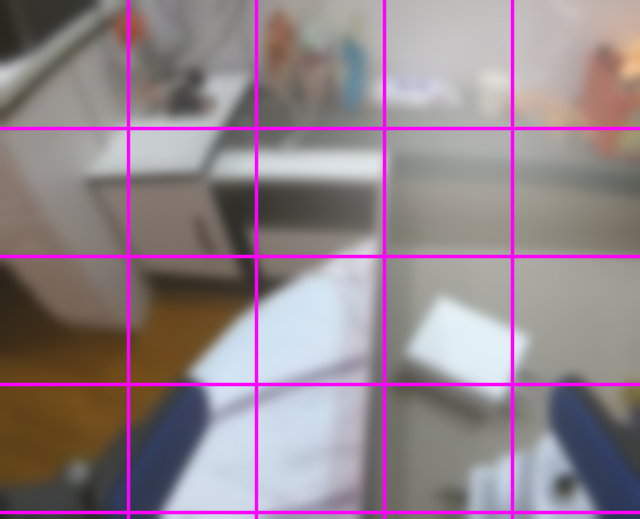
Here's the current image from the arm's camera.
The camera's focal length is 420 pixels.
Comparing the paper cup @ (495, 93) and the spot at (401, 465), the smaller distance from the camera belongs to the spot at (401, 465).
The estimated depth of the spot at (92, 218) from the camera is 87.6 cm.
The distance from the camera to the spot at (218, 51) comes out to 96.8 cm.
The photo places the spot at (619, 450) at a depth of 6.5 cm.
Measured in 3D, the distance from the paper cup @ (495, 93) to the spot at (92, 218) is 95.0 cm.
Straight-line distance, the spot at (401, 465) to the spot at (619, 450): 12.2 cm.
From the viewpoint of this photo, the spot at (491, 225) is 23.9 cm away.
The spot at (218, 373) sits 21.7 cm from the camera.
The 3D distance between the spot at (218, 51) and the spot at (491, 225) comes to 96.2 cm.
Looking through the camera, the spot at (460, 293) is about 22.5 cm away.
